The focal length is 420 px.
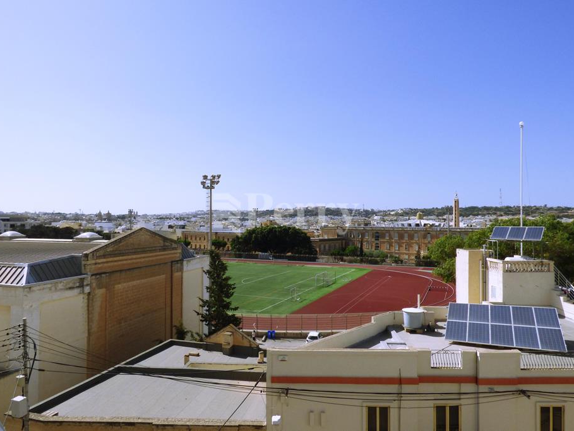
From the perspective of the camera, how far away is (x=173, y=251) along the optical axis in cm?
2765

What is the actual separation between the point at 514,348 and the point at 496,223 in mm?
29320

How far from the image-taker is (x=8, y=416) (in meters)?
12.8

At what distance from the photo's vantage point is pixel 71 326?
761 inches

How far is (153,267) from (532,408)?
67.2 ft

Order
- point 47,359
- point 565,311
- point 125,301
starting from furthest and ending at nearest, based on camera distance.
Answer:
point 125,301, point 47,359, point 565,311

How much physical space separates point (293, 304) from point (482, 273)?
90.8 ft

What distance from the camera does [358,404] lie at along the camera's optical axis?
10617mm

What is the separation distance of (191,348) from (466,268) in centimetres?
1323

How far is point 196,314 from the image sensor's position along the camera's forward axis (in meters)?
30.0

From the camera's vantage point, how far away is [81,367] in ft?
63.6

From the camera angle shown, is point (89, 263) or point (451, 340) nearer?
point (451, 340)

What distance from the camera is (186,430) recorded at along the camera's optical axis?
1182 cm

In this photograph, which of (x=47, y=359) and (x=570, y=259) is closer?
(x=47, y=359)

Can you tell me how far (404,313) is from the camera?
15.0 metres

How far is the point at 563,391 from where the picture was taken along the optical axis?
10504 mm

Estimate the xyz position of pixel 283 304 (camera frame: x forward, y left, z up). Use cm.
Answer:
(4378, 39, -924)

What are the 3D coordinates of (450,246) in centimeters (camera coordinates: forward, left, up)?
(3857, -1487, -280)

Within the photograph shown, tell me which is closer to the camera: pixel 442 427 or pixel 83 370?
pixel 442 427

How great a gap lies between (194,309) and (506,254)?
2224cm

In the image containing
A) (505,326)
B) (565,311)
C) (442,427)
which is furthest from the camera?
(565,311)

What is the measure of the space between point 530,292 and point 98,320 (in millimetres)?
19125

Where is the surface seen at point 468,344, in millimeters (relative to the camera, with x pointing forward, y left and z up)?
(12761, -5470, -3870)
